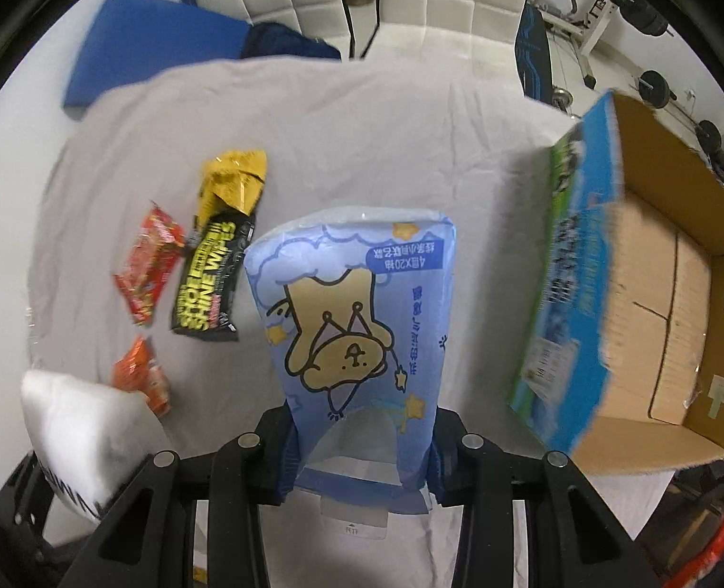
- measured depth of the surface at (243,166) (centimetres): 24.8
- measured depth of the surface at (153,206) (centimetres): 27.1
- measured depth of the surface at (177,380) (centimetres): 25.7
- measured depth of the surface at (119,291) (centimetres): 26.9
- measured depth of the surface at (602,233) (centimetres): 13.9
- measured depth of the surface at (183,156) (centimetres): 27.1
